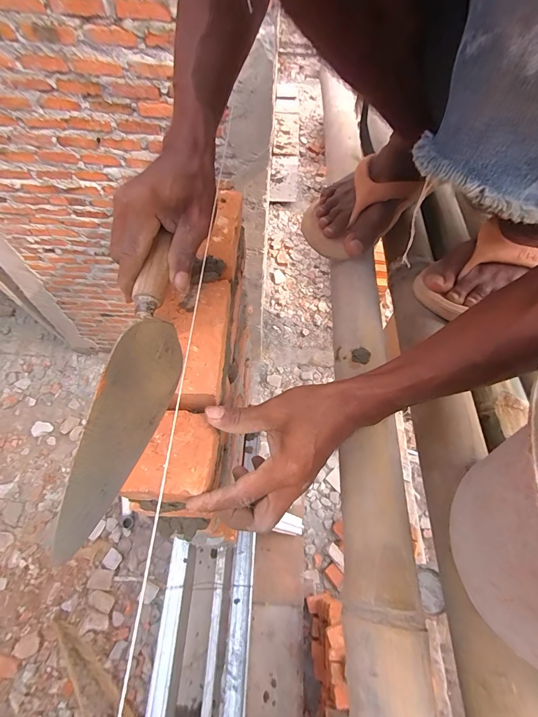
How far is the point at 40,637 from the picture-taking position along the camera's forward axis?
177.7cm

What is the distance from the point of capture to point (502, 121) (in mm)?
125

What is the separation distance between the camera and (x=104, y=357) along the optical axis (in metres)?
2.650

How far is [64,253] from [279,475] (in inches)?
75.09

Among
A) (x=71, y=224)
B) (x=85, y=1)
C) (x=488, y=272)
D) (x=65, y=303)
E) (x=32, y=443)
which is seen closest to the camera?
(x=488, y=272)

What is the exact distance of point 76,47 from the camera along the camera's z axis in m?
1.035

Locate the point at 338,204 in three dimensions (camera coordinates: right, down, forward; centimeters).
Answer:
(9.4, -21.0, 46.6)

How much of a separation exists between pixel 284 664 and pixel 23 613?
55.11 inches

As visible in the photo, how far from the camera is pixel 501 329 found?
0.866ft

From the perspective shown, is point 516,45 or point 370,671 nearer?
point 516,45

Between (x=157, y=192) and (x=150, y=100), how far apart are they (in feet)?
3.760

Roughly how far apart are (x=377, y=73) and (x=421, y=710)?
51.9cm

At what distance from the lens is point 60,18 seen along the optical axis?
3.214 ft

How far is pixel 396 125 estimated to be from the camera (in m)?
0.374

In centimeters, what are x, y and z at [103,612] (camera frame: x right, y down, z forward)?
(-89.1, 136.5, 184.2)

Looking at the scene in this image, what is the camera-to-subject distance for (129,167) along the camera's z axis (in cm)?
135.1

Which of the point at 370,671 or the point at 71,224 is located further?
the point at 71,224

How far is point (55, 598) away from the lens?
1.858 meters

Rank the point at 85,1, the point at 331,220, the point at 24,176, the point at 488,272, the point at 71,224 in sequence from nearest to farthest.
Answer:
the point at 488,272
the point at 331,220
the point at 85,1
the point at 24,176
the point at 71,224

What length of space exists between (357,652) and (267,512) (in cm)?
12.1

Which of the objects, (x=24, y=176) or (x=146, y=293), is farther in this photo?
(x=24, y=176)

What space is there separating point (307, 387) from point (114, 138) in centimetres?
142.7

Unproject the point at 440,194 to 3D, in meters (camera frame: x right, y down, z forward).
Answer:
(0.257, -0.244, 0.512)
